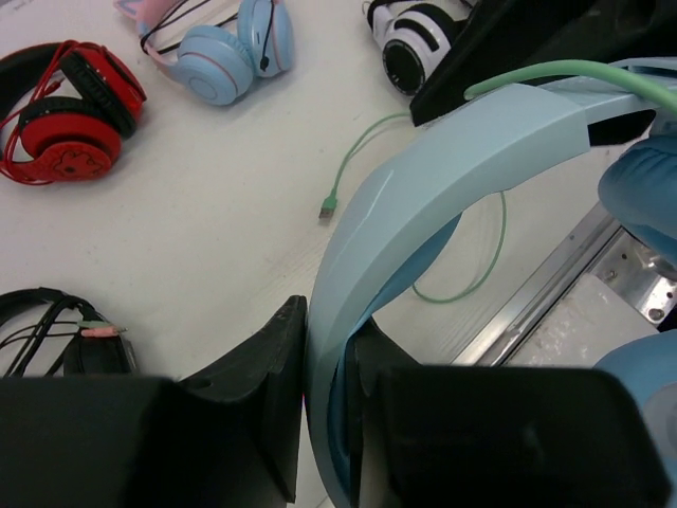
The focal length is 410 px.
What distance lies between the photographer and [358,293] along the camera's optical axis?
0.098 m

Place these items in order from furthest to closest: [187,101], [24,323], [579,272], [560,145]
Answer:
[187,101] → [579,272] → [24,323] → [560,145]

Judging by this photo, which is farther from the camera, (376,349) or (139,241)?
(139,241)

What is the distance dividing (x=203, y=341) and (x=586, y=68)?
1.302ft

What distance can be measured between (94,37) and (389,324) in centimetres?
50.2

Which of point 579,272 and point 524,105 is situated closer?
point 524,105

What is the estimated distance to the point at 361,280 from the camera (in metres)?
0.096

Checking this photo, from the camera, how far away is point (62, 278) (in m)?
0.423

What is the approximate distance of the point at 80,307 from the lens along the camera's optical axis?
0.382m

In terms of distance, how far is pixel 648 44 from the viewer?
4.29 inches

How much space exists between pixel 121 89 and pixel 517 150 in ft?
1.466

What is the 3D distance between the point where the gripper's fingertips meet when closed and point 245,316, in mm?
291

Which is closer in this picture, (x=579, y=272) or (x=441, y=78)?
(x=441, y=78)

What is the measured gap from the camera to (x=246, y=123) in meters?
0.485

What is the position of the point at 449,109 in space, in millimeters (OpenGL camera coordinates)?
(46, 63, -174)

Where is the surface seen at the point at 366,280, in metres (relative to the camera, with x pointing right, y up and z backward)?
(0.006, -0.005, -0.096)

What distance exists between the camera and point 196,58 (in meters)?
0.422

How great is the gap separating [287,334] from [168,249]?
1.232ft

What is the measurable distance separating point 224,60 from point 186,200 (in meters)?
0.152

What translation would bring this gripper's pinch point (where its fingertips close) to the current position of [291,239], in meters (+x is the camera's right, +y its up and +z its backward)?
(-0.048, 0.037, -0.298)

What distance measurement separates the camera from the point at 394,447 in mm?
31

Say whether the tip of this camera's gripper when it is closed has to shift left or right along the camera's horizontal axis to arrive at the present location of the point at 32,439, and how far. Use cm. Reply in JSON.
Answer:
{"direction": "left", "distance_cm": 1.7}

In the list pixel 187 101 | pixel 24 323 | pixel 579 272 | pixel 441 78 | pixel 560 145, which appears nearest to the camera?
pixel 560 145

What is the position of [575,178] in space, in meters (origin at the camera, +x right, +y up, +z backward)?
(0.279, 0.096, -0.487)

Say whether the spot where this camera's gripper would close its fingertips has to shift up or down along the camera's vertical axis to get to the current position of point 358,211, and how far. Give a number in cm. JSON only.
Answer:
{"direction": "up", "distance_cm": 2.9}

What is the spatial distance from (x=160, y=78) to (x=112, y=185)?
0.147m

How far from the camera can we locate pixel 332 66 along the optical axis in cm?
51.4
